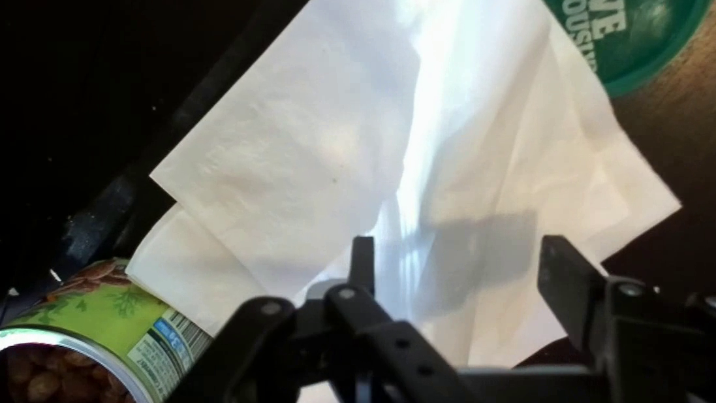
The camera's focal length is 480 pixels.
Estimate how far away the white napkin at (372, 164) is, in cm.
21.7
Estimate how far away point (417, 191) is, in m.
0.21
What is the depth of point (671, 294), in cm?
21.7
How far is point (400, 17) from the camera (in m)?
0.19
